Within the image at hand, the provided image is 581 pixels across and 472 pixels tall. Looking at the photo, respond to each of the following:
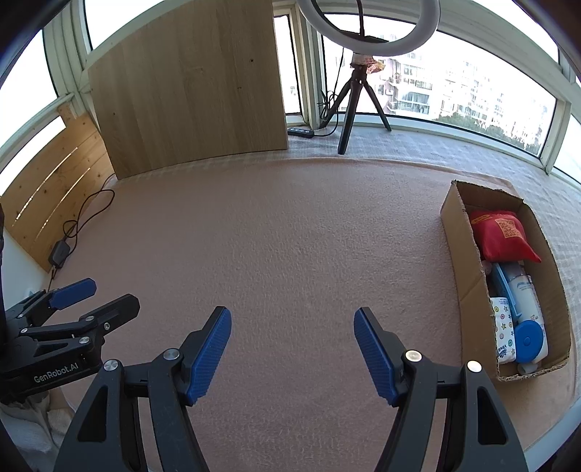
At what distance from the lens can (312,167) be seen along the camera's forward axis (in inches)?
15.30

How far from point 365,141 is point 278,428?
1.748 feet

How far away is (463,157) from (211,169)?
1.953ft

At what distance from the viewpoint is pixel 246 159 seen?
17.39 inches

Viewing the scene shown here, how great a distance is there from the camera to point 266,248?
0.290 metres

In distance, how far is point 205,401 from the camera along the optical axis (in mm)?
181

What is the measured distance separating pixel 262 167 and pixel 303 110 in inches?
8.81

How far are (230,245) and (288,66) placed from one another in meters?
0.457

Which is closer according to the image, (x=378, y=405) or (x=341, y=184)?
(x=378, y=405)

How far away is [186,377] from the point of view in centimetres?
6.3

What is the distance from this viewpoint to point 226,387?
19.1 cm

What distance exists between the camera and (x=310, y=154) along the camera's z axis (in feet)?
1.377

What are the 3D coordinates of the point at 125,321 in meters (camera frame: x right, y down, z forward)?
(-0.123, 0.052, 0.127)

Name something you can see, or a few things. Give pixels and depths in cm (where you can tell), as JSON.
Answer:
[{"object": "cardboard box", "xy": [459, 261], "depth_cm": 21.5}, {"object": "pink mat", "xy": [290, 236], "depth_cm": 29.7}, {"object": "red pouch", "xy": [502, 236]}]

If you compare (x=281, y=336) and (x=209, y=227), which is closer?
(x=281, y=336)

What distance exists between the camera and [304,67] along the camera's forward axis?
371mm

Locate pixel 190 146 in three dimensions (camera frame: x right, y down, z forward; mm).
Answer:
(-240, -252, 453)

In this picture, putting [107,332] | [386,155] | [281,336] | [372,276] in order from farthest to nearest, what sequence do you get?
[386,155] → [372,276] → [281,336] → [107,332]
